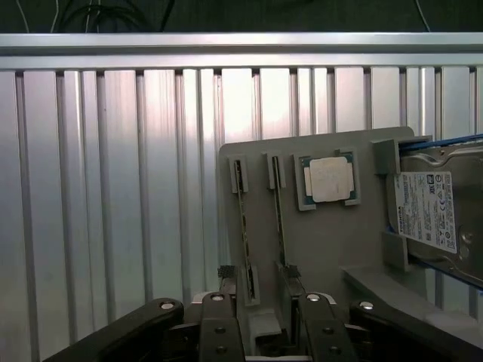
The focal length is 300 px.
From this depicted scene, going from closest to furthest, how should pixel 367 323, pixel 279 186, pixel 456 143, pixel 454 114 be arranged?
pixel 367 323 → pixel 456 143 → pixel 279 186 → pixel 454 114

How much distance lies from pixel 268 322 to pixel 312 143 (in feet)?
0.602

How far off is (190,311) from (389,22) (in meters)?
1.350

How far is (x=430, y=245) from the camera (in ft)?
0.806

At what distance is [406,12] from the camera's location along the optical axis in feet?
3.708

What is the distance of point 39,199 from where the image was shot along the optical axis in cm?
30.0

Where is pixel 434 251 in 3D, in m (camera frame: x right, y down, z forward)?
(0.159, 0.055, 0.240)

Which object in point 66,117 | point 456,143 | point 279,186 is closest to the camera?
point 456,143

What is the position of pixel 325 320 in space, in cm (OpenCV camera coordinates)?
(2.6, 4.2, 9.1)

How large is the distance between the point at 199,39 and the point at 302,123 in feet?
0.448

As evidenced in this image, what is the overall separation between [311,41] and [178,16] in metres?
0.946

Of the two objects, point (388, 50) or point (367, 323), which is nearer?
point (367, 323)

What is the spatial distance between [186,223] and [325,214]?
144 mm

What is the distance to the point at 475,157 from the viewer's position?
0.629ft

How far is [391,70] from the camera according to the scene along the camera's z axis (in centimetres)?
31.5

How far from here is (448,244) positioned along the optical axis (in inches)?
8.77

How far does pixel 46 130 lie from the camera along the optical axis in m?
0.299

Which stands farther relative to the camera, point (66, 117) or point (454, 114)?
point (454, 114)

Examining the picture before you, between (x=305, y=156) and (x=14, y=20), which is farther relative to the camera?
(x=14, y=20)

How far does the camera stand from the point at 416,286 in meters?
0.316

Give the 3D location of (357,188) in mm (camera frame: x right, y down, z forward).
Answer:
(117, 3, 296)

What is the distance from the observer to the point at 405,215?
0.272 m

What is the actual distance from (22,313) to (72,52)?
27.3 centimetres
